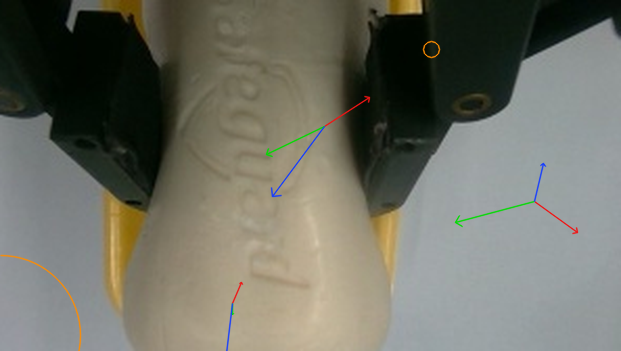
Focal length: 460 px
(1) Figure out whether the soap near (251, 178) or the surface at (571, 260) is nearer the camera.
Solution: The soap near (251, 178).
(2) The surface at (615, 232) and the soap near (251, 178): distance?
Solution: 6.7 inches.
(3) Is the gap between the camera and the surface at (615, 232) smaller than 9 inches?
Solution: Yes.
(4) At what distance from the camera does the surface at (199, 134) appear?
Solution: 2.8 inches.
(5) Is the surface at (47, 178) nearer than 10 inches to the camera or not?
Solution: Yes.
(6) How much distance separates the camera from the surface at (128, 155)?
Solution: 2.9 inches.
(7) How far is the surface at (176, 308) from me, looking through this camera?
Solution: 2.6 inches.
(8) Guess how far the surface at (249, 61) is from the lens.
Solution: 2.8 inches.
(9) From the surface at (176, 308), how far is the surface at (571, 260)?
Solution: 6.5 inches.
